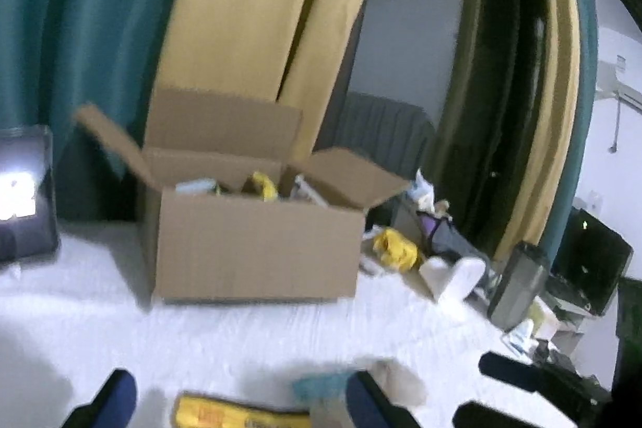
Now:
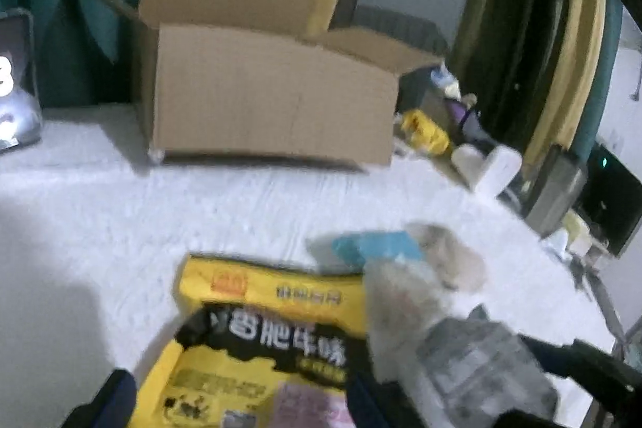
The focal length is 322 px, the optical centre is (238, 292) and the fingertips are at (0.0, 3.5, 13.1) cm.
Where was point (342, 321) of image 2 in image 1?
out of view
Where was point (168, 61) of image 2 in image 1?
[168, 225]
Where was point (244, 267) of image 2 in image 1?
[222, 404]
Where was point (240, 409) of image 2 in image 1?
out of view
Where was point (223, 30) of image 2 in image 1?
[213, 197]
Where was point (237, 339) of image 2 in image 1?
out of view
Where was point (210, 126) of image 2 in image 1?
[201, 280]
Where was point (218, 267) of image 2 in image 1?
[203, 404]
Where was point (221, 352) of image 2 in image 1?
out of view
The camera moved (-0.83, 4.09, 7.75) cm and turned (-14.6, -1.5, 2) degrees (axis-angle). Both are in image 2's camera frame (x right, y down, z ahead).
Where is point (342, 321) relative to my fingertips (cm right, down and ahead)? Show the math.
Match in image 1: out of view, so can't triangulate
Depth ≈ 17.5 cm
Right of the camera ≈ 5.9 cm
Down from the camera ≈ 1.6 cm
From the fingertips = (right, down, depth) − fingertips = (5.9, 1.6, 17.5) − (0.0, 3.5, 13.1) = (5.9, -1.9, 4.4) cm
Between the fingers? no
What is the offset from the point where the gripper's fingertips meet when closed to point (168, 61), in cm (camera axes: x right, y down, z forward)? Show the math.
Match in image 1: (168, 225)
Lens distortion: too large to triangulate
Depth ≈ 19.3 cm
Right of the camera ≈ -5.3 cm
Down from the camera ≈ -17.5 cm
From the fingertips = (right, down, depth) − fingertips = (-5.3, -17.5, 19.3) − (0.0, 3.5, 13.1) = (-5.3, -21.0, 6.2) cm
Between the fingers? no
